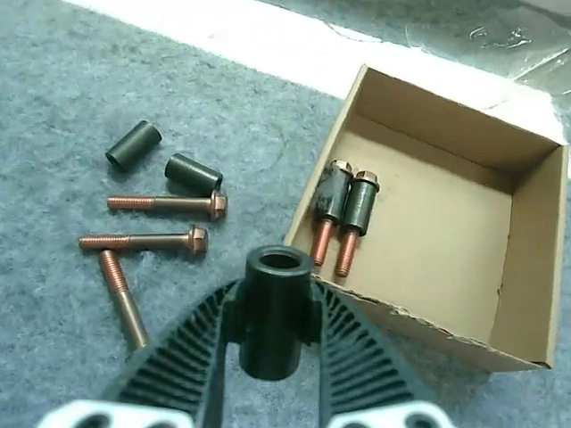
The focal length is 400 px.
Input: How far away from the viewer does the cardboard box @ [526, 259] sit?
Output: Depth: 25.5 centimetres.
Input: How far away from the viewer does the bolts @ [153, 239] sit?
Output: Depth: 24.3 centimetres.
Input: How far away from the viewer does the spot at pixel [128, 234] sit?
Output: Depth: 25.1 centimetres.
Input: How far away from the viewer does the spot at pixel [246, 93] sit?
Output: Depth: 31.0 centimetres.
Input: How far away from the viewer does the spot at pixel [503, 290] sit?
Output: Depth: 26.5 centimetres.
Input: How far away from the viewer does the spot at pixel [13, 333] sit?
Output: Depth: 21.9 centimetres.
